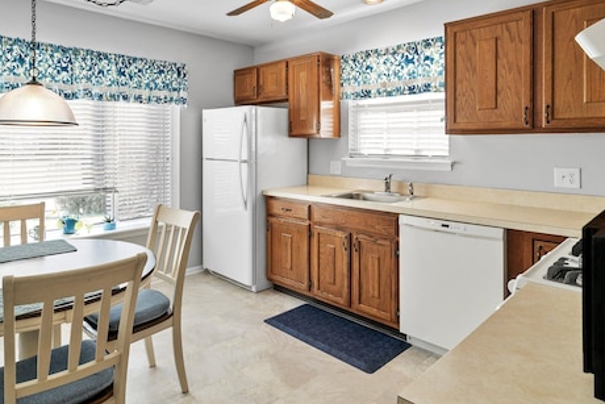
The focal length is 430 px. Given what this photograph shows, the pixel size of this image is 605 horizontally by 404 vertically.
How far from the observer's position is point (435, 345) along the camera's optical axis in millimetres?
3029

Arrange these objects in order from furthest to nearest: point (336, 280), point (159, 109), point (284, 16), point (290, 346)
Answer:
point (159, 109) > point (336, 280) > point (290, 346) > point (284, 16)

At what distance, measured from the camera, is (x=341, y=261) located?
11.6 ft

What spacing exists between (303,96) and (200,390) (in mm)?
2700

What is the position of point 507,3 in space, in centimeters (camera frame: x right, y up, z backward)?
(144, 142, -317)

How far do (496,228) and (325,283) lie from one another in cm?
149

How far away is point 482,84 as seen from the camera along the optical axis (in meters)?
2.93

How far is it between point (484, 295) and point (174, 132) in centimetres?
322

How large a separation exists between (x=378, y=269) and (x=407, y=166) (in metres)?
1.02

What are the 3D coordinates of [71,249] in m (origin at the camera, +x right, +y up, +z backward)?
(-1.36, -0.28, -2.41)

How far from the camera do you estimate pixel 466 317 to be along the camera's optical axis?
2849 millimetres

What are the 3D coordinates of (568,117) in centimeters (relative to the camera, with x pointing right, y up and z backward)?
(152, 49, -264)

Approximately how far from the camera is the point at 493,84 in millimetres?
2884

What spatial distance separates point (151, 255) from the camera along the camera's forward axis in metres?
2.34

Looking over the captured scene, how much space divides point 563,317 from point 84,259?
2.11 meters

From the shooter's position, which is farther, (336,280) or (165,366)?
(336,280)

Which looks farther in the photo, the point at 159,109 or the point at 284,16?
the point at 159,109

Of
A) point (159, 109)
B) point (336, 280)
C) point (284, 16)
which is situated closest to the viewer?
point (284, 16)

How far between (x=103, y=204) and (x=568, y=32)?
3776 mm

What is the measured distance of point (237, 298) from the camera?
3955mm

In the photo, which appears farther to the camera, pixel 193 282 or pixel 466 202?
pixel 193 282

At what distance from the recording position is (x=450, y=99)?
3.09m

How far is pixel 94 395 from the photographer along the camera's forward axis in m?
1.57
